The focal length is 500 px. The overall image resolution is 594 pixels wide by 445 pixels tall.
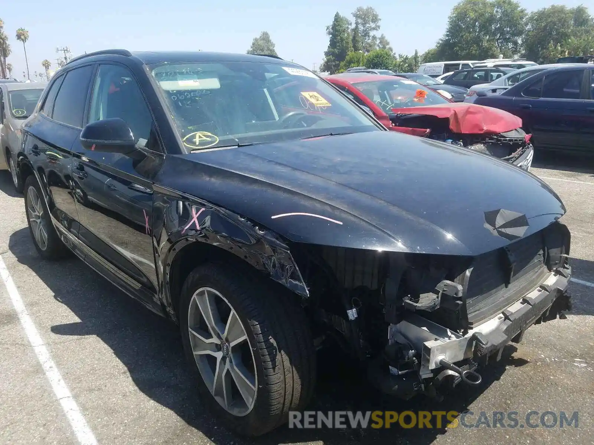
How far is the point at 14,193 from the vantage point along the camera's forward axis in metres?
8.16

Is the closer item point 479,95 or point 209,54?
point 209,54

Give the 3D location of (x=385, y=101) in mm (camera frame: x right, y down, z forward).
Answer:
(1329, -1806, 7488)

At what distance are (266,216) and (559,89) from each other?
27.9 feet

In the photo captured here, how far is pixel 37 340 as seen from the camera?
343cm

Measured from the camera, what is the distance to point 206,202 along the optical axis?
2320 mm

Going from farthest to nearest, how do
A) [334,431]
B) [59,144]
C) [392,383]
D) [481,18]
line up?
[481,18] > [59,144] > [334,431] > [392,383]

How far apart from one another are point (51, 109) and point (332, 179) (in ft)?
10.5

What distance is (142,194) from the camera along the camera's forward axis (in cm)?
273

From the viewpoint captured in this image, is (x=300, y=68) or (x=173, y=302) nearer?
(x=173, y=302)

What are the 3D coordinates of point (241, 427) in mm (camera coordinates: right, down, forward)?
(-259, 959, 2338)

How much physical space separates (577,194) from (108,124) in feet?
20.7

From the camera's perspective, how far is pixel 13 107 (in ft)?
26.6

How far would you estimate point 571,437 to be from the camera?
93.5 inches

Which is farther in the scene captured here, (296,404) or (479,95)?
(479,95)

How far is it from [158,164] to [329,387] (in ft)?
5.00

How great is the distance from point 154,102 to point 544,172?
7373mm

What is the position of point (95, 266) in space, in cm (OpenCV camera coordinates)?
(-144, 32, 360)

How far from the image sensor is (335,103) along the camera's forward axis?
12.1ft

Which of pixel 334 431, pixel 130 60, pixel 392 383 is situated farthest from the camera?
pixel 130 60

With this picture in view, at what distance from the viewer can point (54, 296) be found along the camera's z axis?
4.12 metres

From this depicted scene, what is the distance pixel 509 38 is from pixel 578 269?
7057 cm

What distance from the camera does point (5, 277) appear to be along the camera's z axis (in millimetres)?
4578
